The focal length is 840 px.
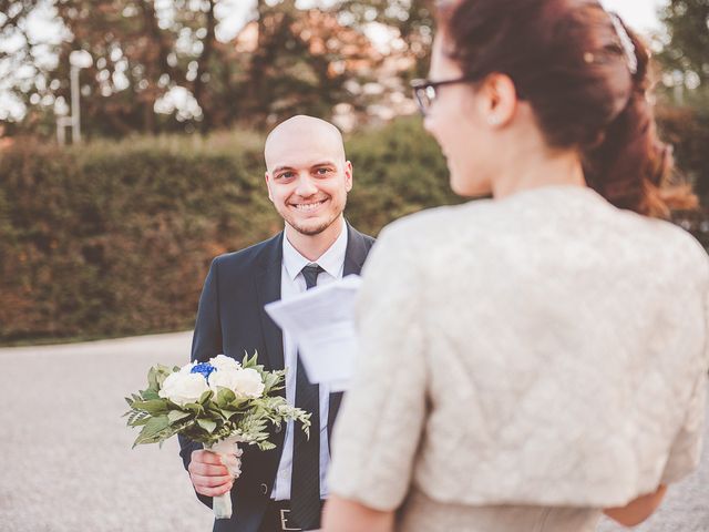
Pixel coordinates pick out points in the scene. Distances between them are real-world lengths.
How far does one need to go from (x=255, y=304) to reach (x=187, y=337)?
1191cm

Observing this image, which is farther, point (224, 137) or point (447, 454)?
point (224, 137)

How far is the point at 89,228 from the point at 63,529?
9.65 meters

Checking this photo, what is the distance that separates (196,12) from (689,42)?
2001 centimetres

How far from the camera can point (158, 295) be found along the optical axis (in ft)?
50.5

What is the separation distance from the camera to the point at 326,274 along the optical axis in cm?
294

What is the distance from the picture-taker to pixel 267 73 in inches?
925

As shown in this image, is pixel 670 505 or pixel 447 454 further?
pixel 670 505

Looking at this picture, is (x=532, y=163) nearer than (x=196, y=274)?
Yes

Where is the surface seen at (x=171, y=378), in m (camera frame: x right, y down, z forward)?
(-0.52, 0.32, 2.40)

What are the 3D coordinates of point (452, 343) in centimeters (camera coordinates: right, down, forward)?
(14, 11, 119)

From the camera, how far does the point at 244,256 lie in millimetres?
2932

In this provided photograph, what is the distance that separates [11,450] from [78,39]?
15933mm

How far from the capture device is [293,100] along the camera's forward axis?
75.8ft

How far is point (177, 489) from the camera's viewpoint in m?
6.67

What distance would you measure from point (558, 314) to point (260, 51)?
23.2 m

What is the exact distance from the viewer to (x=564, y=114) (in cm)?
131

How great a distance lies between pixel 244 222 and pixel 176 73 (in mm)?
9342

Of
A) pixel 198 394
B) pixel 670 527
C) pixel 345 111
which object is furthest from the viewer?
pixel 345 111

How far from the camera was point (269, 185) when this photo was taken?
9.96 feet

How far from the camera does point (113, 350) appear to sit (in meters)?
13.2

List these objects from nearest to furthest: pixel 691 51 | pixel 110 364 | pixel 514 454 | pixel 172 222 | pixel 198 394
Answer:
1. pixel 514 454
2. pixel 198 394
3. pixel 110 364
4. pixel 172 222
5. pixel 691 51

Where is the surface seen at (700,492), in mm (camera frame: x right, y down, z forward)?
(2541, 1663, 6156)
